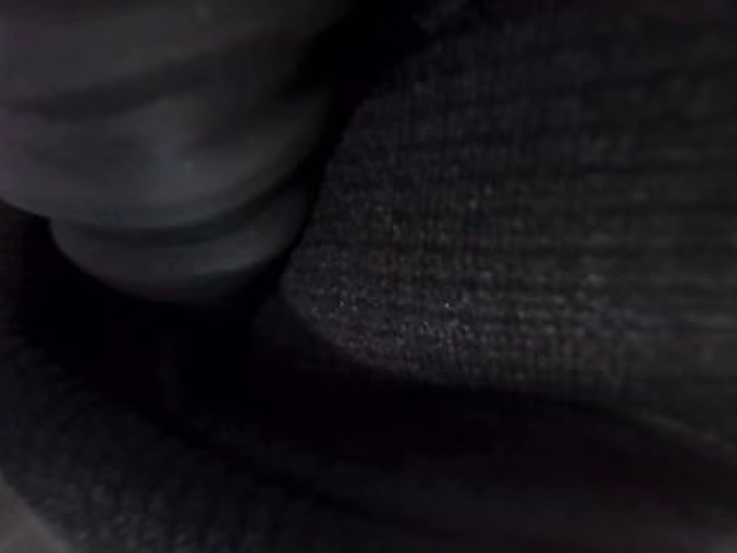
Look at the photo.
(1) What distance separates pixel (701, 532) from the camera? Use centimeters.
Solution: About 6.8 centimeters
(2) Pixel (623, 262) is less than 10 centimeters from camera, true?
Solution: Yes
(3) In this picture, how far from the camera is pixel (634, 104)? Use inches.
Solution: About 2.9 inches
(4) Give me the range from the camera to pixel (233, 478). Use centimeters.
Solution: About 6.1 centimeters
